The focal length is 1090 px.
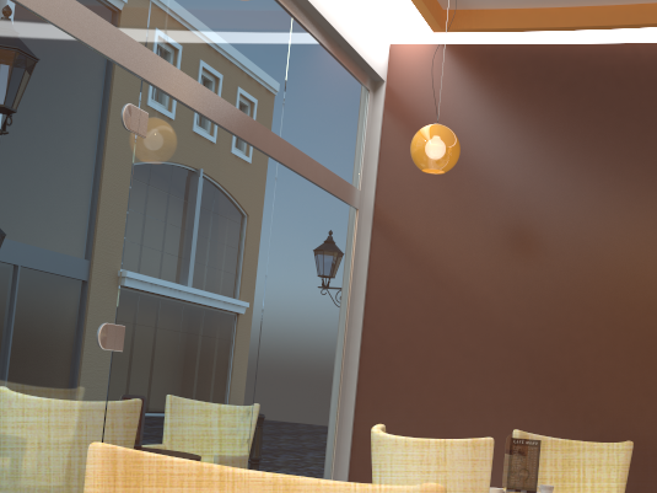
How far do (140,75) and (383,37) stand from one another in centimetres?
344

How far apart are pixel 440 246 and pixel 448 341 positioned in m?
0.70

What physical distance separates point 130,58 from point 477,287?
142 inches

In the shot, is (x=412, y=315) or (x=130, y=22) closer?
(x=130, y=22)

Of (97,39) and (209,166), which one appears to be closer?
(97,39)

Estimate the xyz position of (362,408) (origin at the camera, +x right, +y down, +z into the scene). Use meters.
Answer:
(0.25, 1.20, 8.02)

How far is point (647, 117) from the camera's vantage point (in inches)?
299

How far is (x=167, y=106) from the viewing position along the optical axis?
5404mm

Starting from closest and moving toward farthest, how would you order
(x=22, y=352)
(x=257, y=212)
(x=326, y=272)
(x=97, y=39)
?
1. (x=22, y=352)
2. (x=97, y=39)
3. (x=257, y=212)
4. (x=326, y=272)

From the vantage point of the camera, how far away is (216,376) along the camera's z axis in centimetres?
603

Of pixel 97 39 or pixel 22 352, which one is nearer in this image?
pixel 22 352

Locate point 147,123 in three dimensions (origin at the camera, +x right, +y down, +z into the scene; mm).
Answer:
(-839, -569, 5235)

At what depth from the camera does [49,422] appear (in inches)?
180

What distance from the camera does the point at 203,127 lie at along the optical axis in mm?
5760

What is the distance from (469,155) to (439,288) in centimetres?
100

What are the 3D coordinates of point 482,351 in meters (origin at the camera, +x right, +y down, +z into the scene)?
(1.11, 0.75, 7.78)

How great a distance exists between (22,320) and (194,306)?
4.78ft

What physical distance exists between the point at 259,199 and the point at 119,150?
5.12ft

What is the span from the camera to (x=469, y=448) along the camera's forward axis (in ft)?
14.8

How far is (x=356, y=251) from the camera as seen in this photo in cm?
814

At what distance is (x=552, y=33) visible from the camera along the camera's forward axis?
26.1 ft

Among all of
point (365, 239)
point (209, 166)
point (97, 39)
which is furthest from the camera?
point (365, 239)

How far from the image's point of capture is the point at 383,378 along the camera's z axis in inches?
315
